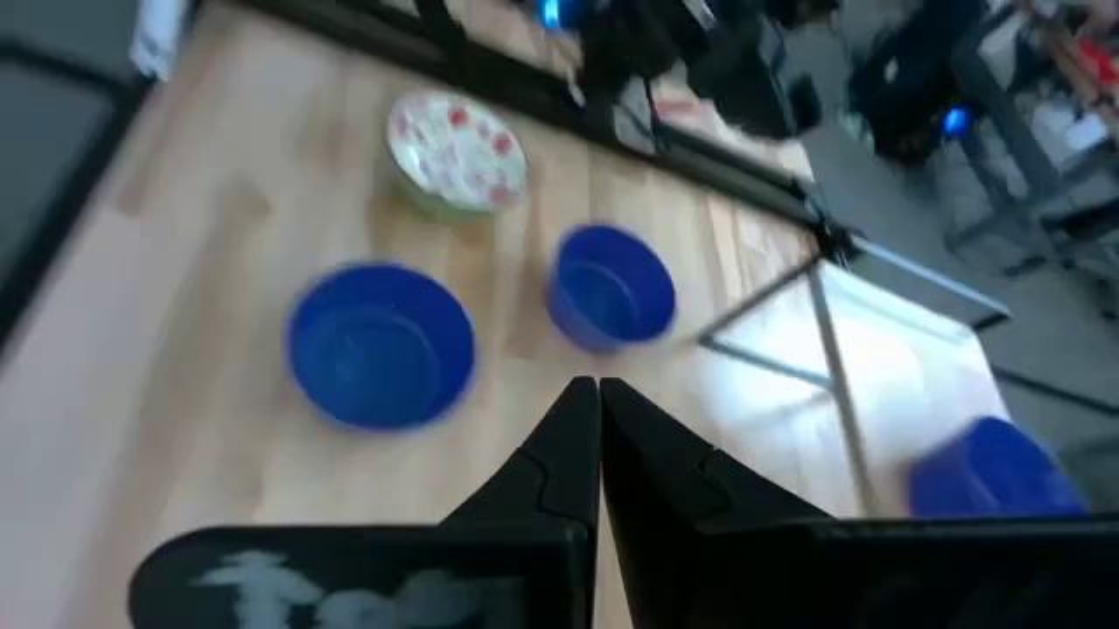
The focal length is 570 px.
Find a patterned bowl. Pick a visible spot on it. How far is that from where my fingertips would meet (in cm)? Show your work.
Where the fingertips would meet: pixel (611, 411), depth ≈ 10.9 cm
Patterned bowl: pixel (457, 149), depth ≈ 49.7 cm
Forward = object depth - fingertip depth = 49.7 - 10.9 = 38.8 cm
Right of the fingertips ≈ -9.8 cm
Down from the fingertips ≈ -16.5 cm
Straight-line distance = √(forward² + right² + down²) = √(38.8² + (-9.8)² + (-16.5)²) = 43.3 cm
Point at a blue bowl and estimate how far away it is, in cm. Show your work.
Position in the image: (378, 334)
Edges: (381, 264), (381, 428)
Apparent span = 428 - 264 = 164 px
True span ≈ 11.1 cm
Distance = focal length · true span / apparent span = 570 · 11.1 / 164 = 38.6 cm
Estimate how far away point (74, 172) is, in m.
0.362
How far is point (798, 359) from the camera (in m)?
0.616
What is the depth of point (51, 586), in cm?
26.8
